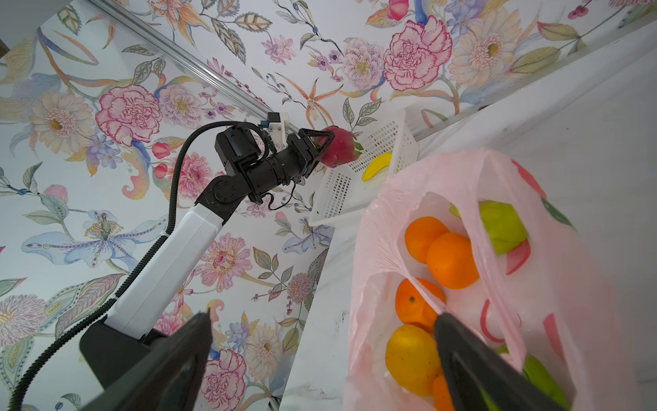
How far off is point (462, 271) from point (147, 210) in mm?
733

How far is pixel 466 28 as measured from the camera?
42.1cm

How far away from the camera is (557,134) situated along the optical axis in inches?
13.11

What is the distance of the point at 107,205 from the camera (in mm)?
579

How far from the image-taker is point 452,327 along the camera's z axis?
0.277ft

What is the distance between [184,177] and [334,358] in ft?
1.991

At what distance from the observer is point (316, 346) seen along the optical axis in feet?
1.945

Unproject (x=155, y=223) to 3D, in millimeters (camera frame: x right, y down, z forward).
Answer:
(-448, 66, 623)

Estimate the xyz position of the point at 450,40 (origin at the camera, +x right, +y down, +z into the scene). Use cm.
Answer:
(25.2, -28.3, 44.6)

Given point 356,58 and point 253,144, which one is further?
point 356,58

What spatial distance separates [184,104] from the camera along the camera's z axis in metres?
0.712

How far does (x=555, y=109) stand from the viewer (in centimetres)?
35.0

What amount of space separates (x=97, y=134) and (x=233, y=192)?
513mm

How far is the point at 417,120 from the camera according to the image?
2.024ft

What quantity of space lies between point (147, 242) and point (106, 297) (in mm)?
138

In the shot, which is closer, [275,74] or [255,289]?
[275,74]

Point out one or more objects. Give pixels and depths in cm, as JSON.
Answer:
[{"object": "magenta dragon fruit", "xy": [339, 148], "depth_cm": 50.8}]

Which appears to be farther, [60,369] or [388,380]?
[60,369]
